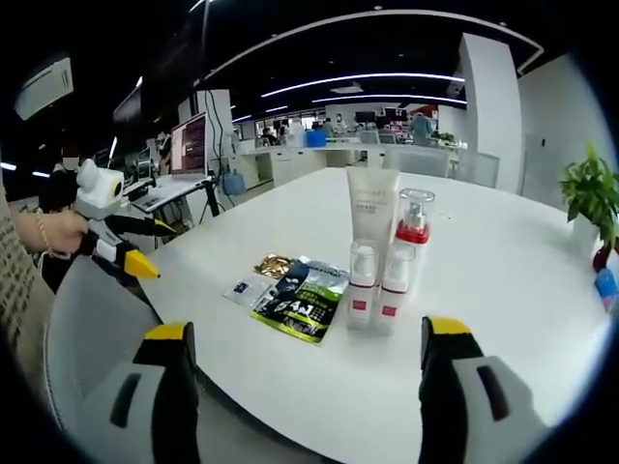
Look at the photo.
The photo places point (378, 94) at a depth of 440.8cm.
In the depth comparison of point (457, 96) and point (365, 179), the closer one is point (365, 179).
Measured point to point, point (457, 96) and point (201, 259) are 618.6cm apart.
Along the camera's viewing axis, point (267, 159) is 372.4cm out.
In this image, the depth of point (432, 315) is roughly 23.0cm.
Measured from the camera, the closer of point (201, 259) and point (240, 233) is point (201, 259).
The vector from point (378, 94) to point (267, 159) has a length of 367.5cm.
